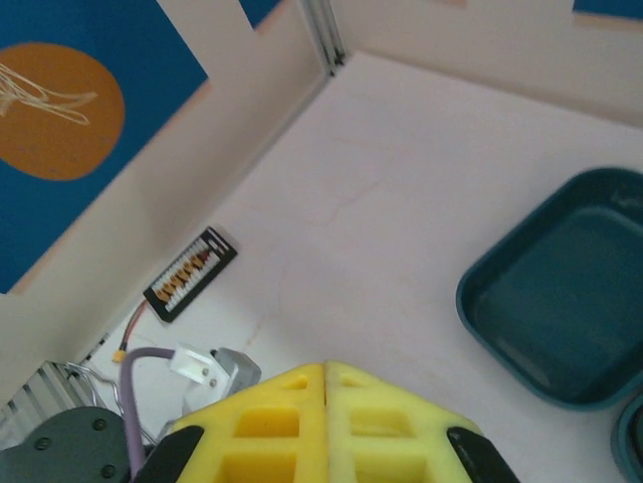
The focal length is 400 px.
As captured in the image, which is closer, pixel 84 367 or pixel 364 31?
pixel 84 367

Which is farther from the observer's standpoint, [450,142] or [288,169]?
[288,169]

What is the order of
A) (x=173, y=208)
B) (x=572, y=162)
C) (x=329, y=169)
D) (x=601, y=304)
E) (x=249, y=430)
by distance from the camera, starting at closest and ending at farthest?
(x=249, y=430), (x=601, y=304), (x=572, y=162), (x=329, y=169), (x=173, y=208)

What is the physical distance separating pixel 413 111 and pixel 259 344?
16.38 inches

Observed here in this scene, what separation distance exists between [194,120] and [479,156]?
426 mm

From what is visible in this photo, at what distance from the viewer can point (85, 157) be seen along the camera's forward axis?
0.511 metres

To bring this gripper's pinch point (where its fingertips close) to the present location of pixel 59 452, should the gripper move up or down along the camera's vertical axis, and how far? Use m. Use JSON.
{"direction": "down", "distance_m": 0.078}

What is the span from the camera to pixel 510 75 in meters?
0.558

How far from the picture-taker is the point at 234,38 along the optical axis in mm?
599

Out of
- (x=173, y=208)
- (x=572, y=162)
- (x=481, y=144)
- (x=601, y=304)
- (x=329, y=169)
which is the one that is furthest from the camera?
(x=173, y=208)

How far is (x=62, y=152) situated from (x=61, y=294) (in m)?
0.214

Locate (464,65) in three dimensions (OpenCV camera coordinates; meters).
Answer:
(0.221, -0.267, 0.596)

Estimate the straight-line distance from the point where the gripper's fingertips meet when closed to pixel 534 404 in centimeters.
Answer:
39.2

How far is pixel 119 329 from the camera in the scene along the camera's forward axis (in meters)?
0.592

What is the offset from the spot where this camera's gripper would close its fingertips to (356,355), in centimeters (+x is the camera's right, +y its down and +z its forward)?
(4.2, 10.2, 37.7)

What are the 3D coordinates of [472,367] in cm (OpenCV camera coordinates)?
(16.6, 13.7, 42.6)

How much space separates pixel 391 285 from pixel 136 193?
39.7 cm

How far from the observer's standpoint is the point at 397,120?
615mm

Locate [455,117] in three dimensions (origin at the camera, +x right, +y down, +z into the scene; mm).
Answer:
(202, -184, 583)

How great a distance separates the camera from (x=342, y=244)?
54.5 centimetres

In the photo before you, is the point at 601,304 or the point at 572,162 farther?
the point at 572,162

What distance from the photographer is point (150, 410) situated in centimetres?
51.9

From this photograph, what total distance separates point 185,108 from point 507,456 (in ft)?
1.966

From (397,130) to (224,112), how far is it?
11.07 inches

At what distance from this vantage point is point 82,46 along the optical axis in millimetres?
454

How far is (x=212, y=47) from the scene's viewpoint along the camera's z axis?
22.76 inches

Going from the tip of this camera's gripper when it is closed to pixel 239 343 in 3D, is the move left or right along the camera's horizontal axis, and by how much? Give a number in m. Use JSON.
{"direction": "left", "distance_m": 0.108}
